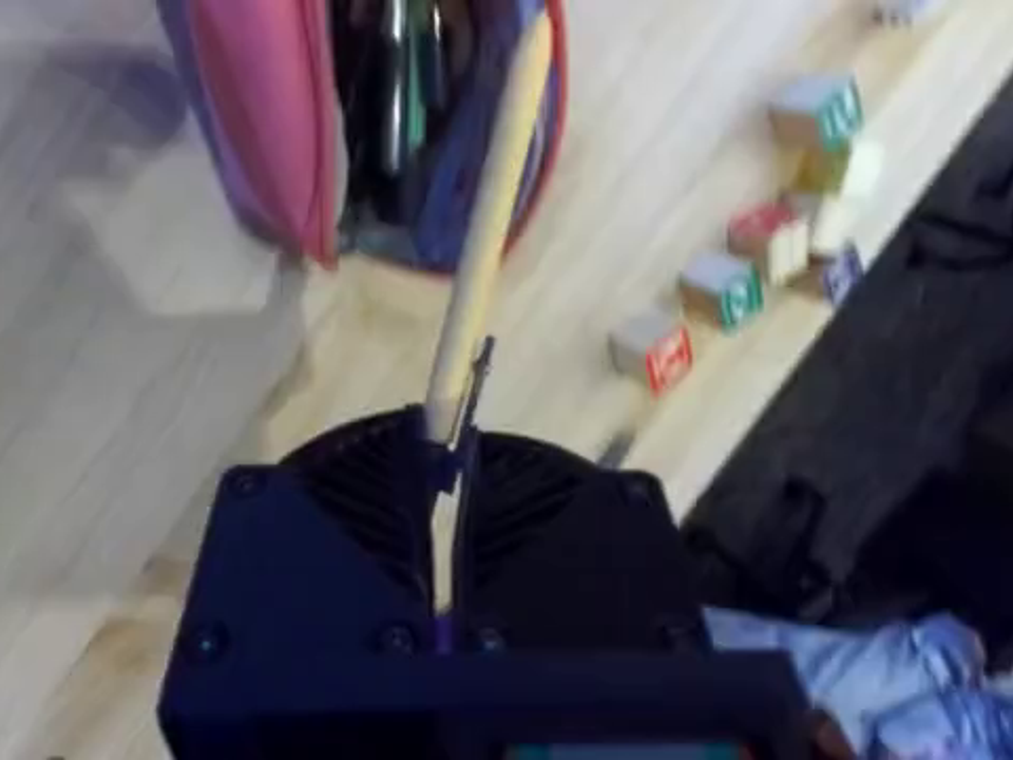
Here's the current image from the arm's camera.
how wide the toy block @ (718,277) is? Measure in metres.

0.046

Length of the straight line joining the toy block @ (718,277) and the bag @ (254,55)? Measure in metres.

0.298

